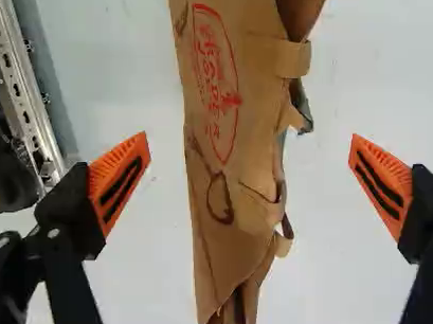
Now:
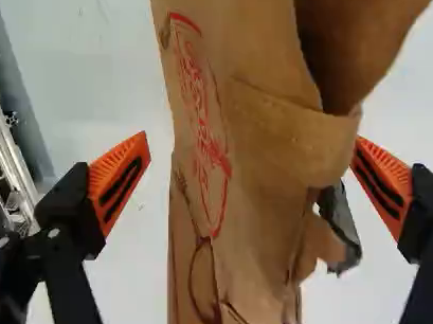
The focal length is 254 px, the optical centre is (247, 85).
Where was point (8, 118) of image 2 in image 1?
[43, 98]
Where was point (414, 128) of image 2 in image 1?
[385, 105]
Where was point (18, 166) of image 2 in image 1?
[51, 139]
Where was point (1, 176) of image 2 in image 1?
[37, 147]
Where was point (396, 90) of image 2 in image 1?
[369, 72]
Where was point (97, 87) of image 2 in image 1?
[119, 72]
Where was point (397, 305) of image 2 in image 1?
[378, 267]
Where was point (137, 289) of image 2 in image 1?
[147, 257]
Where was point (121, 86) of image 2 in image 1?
[139, 70]
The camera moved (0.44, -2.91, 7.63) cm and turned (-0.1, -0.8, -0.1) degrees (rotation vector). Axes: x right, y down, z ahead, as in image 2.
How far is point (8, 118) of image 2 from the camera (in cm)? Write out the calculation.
Match in image 1: (43, 98)
Lens distortion: small
With the camera's turn undone = (43, 98) rotated by (0.1, 0.8, 0.1) degrees = (49, 97)
Disparity in x = 49 - 8 = 41 px
Pixels from centre = 49 - 247 = -198 px
Depth = (focal length * move right - pixels from centre * move ahead) / disparity = (254 * 0.44 - (-198) * 7.63) / 41 = (111.76 - (-1510.74)) / 41 = 1622.5 / 41 = 39.6 cm
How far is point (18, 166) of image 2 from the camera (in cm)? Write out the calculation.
Match in image 1: (51, 139)
Lens distortion: small
With the camera's turn undone = (51, 139) rotated by (0.1, 0.8, 0.1) degrees = (57, 138)
Disparity in x = 57 - 18 = 39 px
Pixels from centre = 57 - 247 = -190 px
Depth = (focal length * move right - pixels from centre * move ahead) / disparity = (254 * 0.44 - (-190) * 7.63) / 39 = (111.76 - (-1449.7)) / 39 = 1561.46 / 39 = 40.0 cm
